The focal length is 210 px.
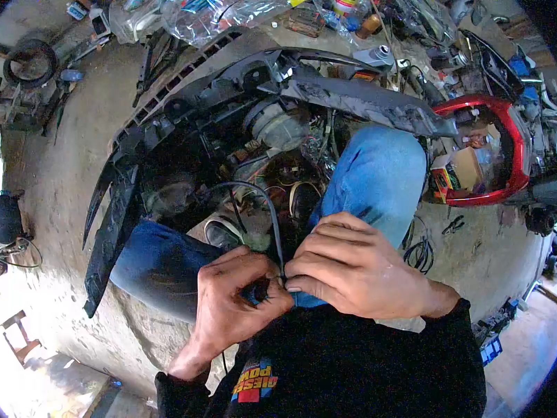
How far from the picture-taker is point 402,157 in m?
0.213

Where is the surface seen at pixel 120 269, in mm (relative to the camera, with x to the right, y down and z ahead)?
(-221, 86, 231)

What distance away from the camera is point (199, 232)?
67.0 centimetres

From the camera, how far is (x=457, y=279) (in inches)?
30.98

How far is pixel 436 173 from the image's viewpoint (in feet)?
2.074

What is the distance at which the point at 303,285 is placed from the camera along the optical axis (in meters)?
0.198

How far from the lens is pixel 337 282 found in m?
0.164

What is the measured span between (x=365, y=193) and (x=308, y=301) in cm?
15.2

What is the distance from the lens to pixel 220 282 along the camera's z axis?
18.2 centimetres

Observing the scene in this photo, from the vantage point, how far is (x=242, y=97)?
18.3cm

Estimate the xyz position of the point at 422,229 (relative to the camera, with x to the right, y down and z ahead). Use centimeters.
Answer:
(56.1, 7.8, 69.1)

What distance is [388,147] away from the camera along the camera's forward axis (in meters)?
0.216

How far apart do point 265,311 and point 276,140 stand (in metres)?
0.172

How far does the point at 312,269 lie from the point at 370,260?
0.052 metres

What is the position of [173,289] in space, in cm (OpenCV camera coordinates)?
(-16.2, 12.7, 28.7)

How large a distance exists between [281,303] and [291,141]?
164 mm
